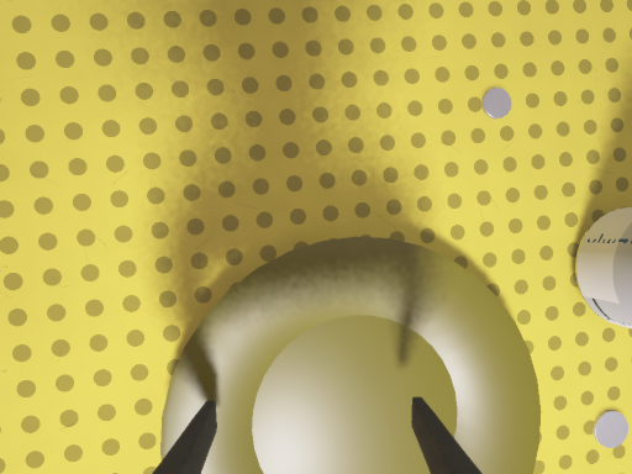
Input: Say how far the tool tip is from the plate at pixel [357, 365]. Tell me briefly.
Output: 37 mm.
Input: left or right for the coin at pixel [496, 103]
Tell me briefly.
Output: The answer is right.
Input: What is the current distance between the fingertips and the coin at pixel [610, 428]? Tell me briefly.
Output: Estimated at 195 mm.
Input: Give me the fingertip distance to point [388, 56]. Tell me briefly.
Output: The gap is 200 mm.
Input: Tell me how much farther the gripper must advance to line up with the coin at pixel [496, 103]. Tell me briefly.
Output: Close to 59 mm.
Input: What is the distance that the fingertips are from point [328, 233]? Tell me briefly.
Output: Looks like 93 mm.
Input: How deep is point [307, 316] relative to the fingertips, in the gripper's pointing direction? Tell me briefly.
Output: Point [307, 316]: 25 mm.
Input: Homework: given the wrist camera view, must the robot's hand move up or down to point directly at the coin at pixel [496, 103]? Tell me briefly.
Output: Direction: up.
